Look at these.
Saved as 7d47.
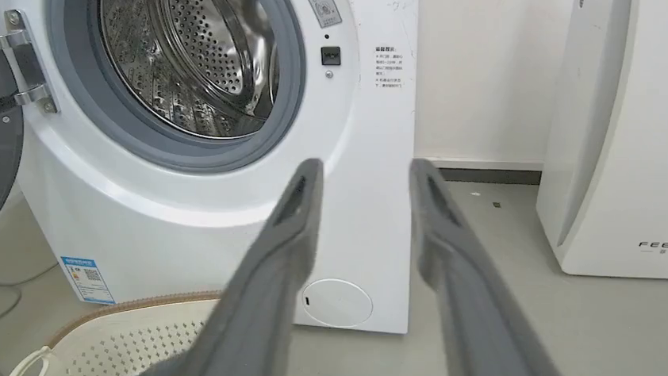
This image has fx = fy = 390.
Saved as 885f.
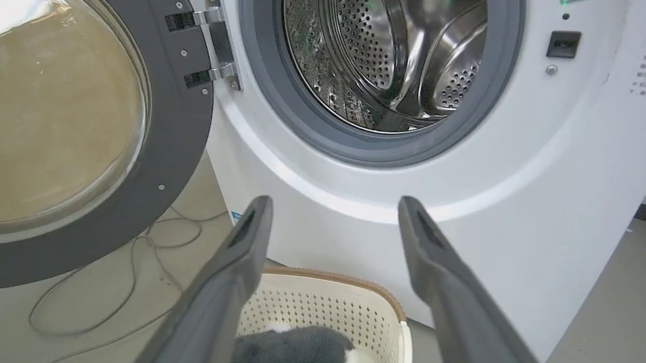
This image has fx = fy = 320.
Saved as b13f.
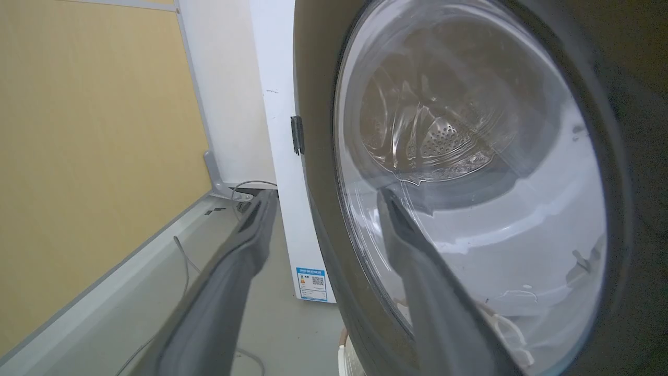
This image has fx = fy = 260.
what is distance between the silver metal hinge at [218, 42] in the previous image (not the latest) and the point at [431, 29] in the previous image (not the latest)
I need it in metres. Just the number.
0.428
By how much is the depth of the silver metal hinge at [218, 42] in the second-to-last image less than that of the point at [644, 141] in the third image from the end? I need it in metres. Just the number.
0.088
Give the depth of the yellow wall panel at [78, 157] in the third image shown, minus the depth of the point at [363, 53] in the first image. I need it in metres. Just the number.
0.205
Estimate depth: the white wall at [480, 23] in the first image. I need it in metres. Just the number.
0.806
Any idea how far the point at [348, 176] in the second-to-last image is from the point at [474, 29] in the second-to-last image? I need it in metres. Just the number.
0.397
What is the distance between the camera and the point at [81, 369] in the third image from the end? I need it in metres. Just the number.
0.569
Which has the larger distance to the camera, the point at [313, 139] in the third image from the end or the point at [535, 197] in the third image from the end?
point at [535, 197] in the third image from the end
